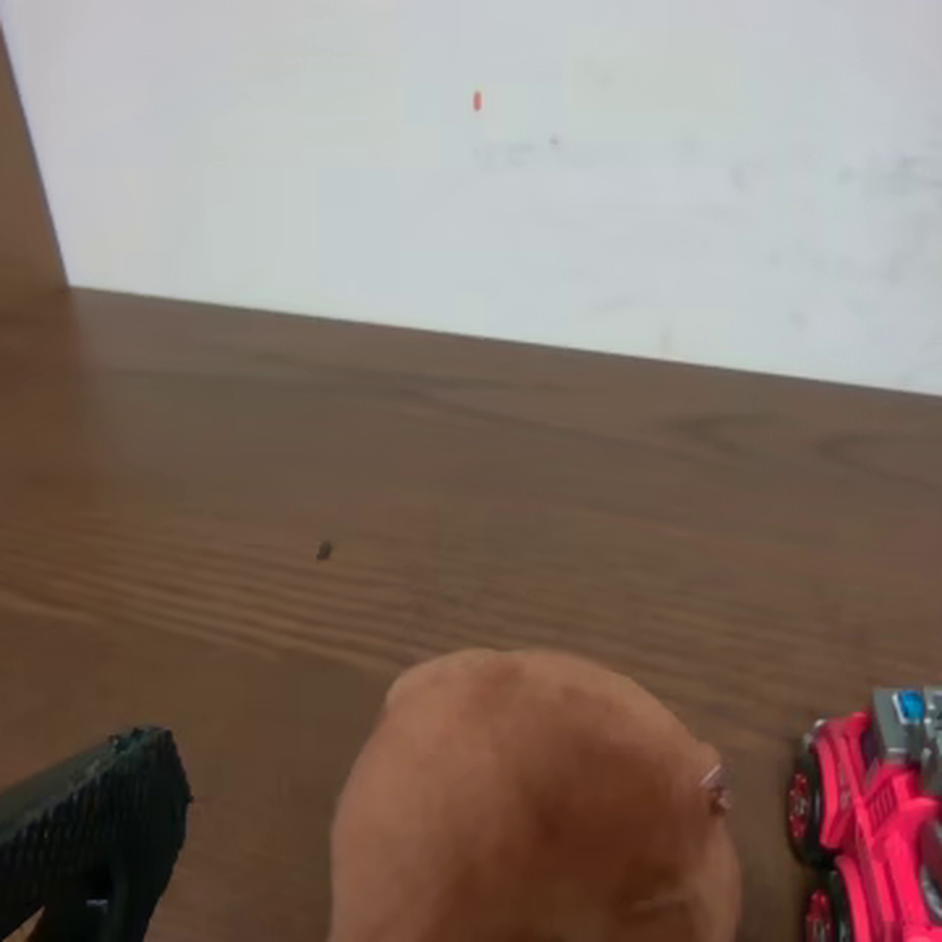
Am I to the right of the brown plush toy at x=527, y=802, meaning I should slide left? Yes.
In the approach direction, what's the distance between the fingertips and the brown plush toy at x=527, y=802? 0.074m.
Vertical misalignment, gripper frame, to the brown plush toy at x=527, y=802: how much and which way? 0.084m down.
